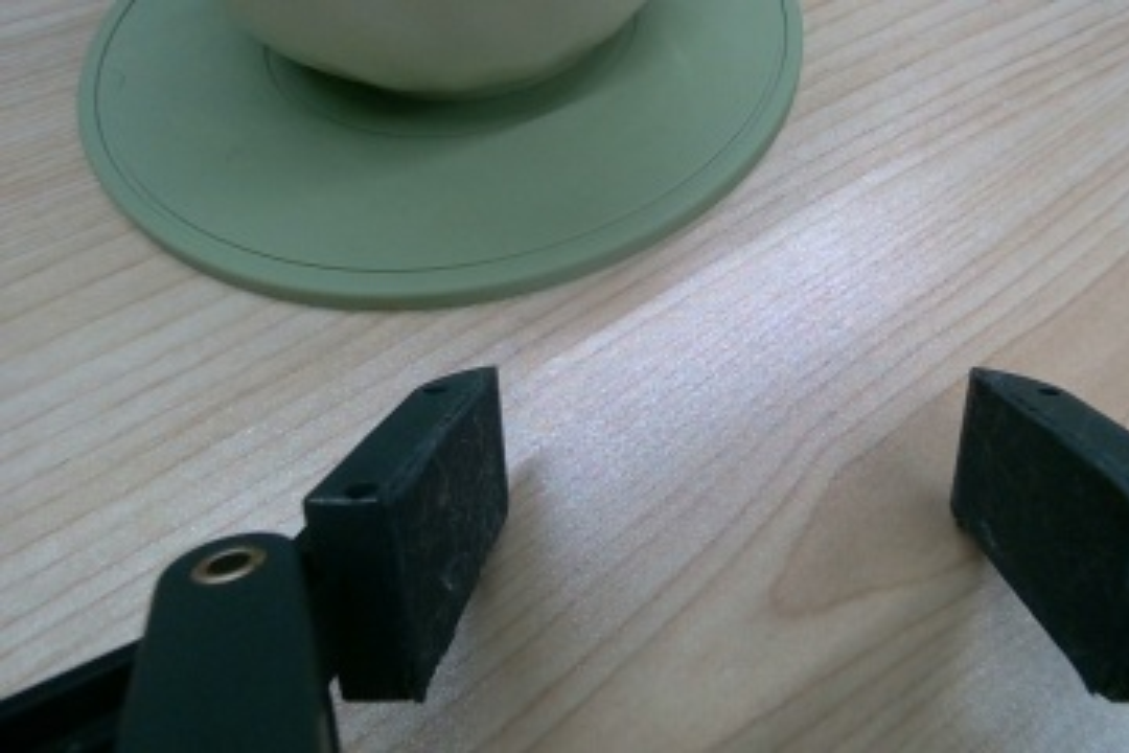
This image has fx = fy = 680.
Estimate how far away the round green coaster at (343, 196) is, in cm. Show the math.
Physical span ~ 13.5 cm
Edge pixels: (89, 153), (763, 153)
Span in the image = 763 - 89 = 674 px
Depth = focal length * physical span / span in the image = 680 * 13.5 / 674 = 13.6 cm
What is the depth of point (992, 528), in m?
0.084
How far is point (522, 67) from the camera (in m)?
0.126
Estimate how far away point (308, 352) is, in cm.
11.7
